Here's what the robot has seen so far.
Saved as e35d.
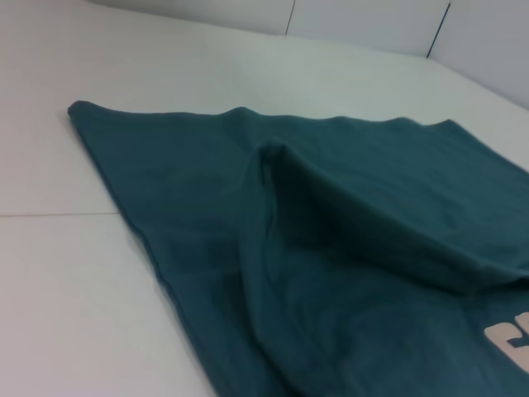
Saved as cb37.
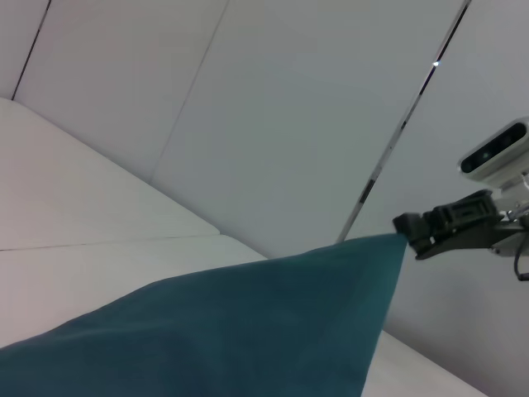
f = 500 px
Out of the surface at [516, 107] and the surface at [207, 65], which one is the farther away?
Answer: The surface at [207, 65].
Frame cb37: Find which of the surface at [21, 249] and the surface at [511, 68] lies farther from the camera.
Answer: The surface at [511, 68].
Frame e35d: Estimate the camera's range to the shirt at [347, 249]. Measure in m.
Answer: 0.360 m.
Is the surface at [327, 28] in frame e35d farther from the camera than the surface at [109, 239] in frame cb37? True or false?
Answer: True.
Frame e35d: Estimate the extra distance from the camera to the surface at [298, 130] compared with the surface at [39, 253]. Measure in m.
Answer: 0.262 m.
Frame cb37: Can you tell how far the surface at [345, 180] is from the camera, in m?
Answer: 0.835 m.
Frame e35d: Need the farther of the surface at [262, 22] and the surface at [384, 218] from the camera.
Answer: The surface at [262, 22].
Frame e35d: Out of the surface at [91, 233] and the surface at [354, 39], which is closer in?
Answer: The surface at [91, 233].
